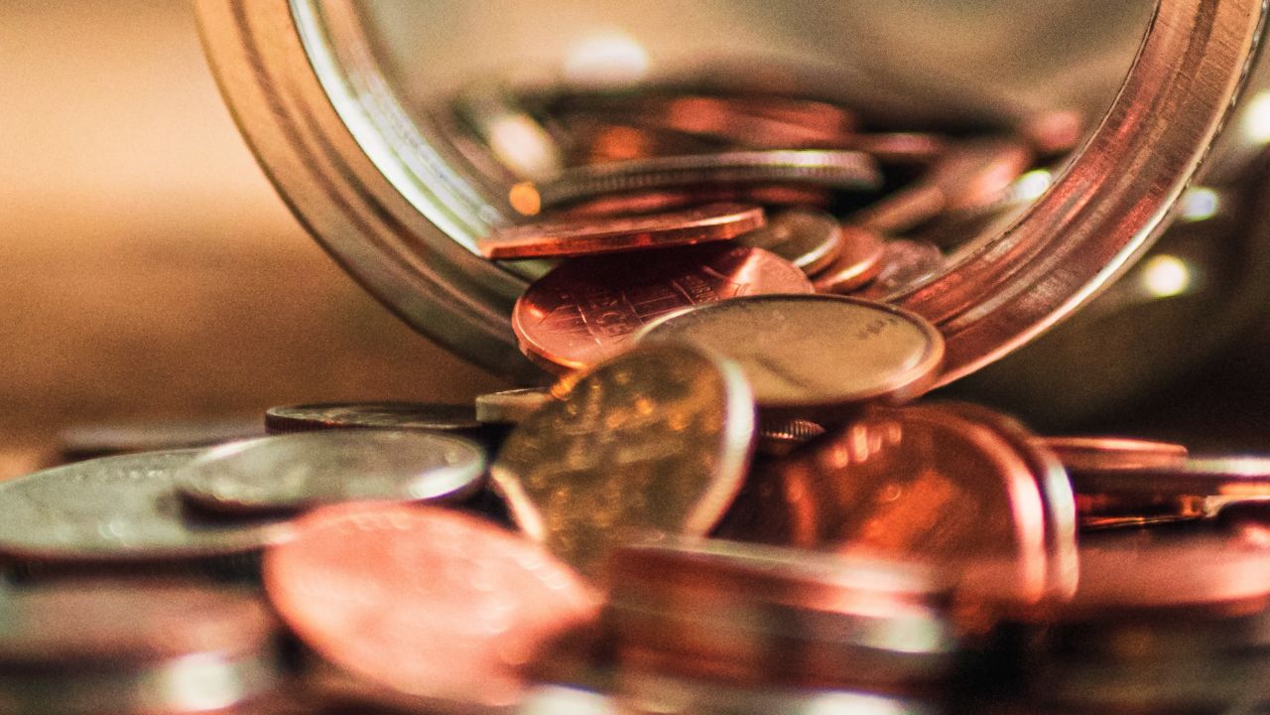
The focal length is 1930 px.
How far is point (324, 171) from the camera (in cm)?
15.8
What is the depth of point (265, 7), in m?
0.154
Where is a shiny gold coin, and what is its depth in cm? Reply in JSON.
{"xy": [630, 454], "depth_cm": 12.1}
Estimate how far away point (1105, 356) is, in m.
0.162
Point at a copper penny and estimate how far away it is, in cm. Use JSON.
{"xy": [425, 599], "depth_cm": 10.8}
